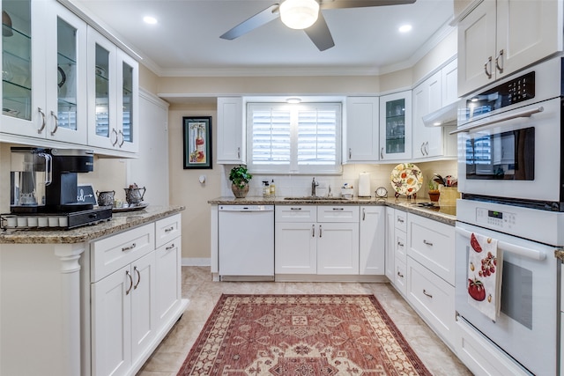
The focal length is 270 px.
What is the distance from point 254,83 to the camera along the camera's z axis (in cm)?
343

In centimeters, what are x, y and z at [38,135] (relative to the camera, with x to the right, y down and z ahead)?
(-126, -27, 138)

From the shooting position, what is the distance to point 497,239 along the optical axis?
1.32 metres

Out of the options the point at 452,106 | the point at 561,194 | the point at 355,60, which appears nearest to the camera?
the point at 561,194

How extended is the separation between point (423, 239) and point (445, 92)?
53.8 inches

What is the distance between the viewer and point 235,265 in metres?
3.10

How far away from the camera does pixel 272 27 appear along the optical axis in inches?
97.0

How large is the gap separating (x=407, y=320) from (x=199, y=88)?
11.3 ft

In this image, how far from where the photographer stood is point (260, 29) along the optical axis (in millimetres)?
2492

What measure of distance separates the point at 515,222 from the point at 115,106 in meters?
2.54

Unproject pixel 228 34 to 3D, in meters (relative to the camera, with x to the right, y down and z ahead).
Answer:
(-0.39, -1.11, 1.94)

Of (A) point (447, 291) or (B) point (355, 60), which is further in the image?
(B) point (355, 60)

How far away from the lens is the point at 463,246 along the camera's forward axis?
1.60m

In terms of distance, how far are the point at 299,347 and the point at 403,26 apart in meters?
2.87

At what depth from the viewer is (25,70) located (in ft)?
4.39

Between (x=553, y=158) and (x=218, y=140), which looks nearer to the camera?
(x=553, y=158)

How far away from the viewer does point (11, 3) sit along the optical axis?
4.15 feet

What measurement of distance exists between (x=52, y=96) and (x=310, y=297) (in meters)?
2.57

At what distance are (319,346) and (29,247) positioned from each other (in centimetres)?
180

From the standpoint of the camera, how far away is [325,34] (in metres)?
1.95

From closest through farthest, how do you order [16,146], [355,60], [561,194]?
[561,194] → [16,146] → [355,60]

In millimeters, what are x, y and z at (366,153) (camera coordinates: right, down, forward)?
(1071, -437, 3398)

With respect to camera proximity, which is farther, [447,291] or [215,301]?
[215,301]
